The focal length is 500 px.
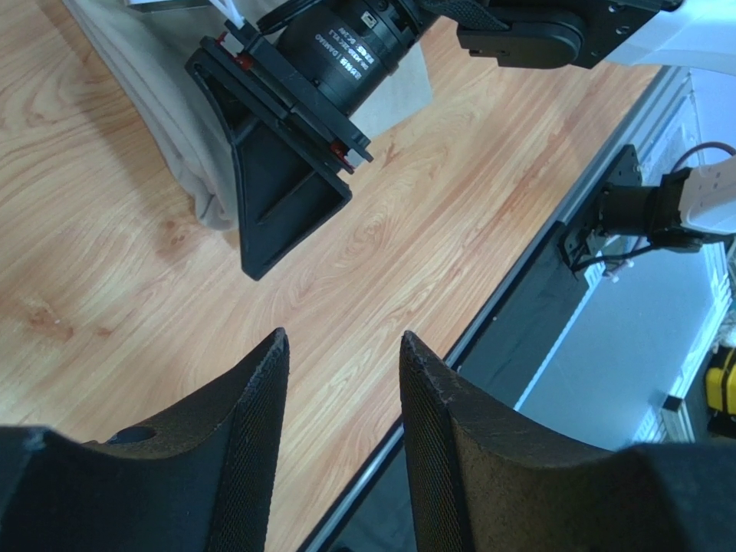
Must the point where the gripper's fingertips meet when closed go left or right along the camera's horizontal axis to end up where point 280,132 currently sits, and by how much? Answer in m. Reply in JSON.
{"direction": "left", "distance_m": 0.035}

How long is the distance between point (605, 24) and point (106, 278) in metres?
0.294

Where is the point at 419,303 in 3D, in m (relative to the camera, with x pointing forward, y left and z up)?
(0.475, -0.048, -0.026)

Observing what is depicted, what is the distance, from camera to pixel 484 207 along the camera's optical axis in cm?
51.4

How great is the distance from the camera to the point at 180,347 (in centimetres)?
33.2

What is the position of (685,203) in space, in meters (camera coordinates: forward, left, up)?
(0.522, -0.325, 0.074)

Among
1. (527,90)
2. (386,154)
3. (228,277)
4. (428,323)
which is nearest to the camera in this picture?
(228,277)

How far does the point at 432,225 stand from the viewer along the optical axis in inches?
18.50

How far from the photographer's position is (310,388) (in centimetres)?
40.7

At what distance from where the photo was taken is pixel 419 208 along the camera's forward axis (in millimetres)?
456

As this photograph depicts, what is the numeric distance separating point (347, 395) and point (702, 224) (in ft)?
1.264

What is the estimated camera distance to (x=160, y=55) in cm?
27.6

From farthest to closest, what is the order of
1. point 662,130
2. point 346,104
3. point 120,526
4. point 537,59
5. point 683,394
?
point 683,394
point 662,130
point 346,104
point 537,59
point 120,526

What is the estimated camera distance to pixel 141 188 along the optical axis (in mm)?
301

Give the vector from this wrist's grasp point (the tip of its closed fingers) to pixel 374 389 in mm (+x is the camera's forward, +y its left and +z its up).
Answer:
(305, -13, -83)

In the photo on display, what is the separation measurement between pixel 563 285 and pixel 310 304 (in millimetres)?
371

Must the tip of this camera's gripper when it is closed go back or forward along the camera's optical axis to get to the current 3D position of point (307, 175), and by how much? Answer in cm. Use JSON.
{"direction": "forward", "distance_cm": 11.0}

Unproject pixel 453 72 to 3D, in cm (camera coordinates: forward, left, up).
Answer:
(45.8, -7.7, 18.6)

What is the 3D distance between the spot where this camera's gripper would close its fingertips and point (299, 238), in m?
0.136

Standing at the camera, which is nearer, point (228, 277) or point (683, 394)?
point (228, 277)

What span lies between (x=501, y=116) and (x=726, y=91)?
1.614 ft

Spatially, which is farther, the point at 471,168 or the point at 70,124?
the point at 471,168

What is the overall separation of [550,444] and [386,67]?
0.762ft

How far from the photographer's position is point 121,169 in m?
0.292

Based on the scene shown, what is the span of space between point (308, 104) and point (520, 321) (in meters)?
0.421

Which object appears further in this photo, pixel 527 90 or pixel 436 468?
pixel 527 90

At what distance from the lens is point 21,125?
25.8cm
